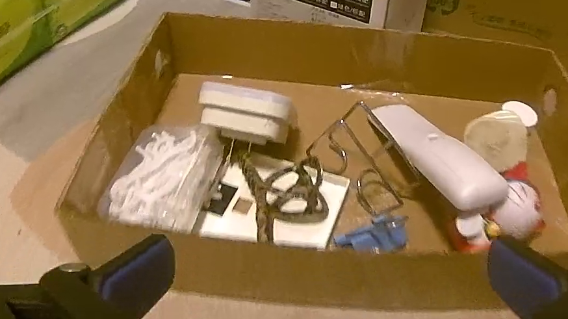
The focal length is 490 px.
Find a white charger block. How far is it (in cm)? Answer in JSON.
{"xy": [253, 115], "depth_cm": 31.6}
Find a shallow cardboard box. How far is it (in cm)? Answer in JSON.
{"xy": [314, 60], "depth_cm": 41.0}
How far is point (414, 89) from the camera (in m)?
0.43
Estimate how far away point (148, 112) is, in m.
0.36
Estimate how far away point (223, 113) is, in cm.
31.7
